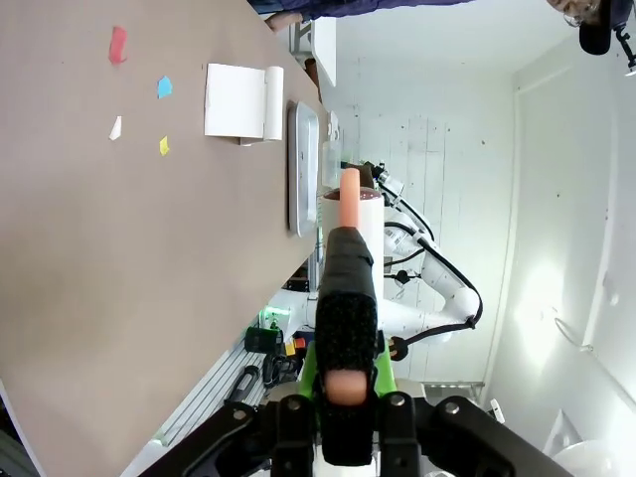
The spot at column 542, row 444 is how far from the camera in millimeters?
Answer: 2246 millimeters
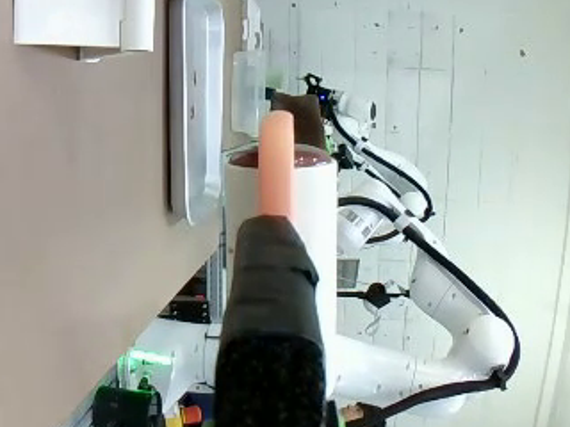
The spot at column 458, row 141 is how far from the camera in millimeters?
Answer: 3810 millimeters
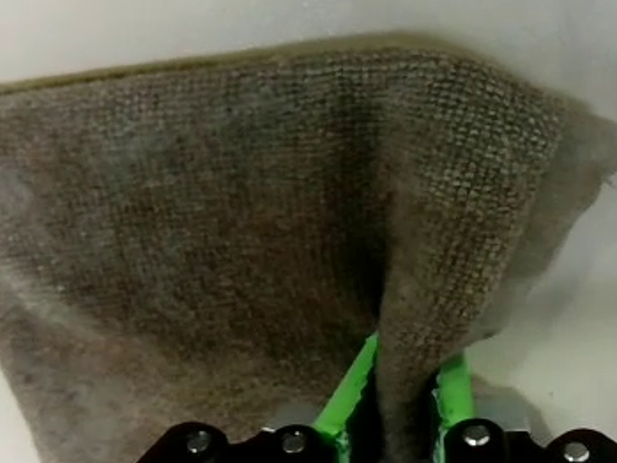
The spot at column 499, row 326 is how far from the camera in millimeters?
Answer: 157 millimeters
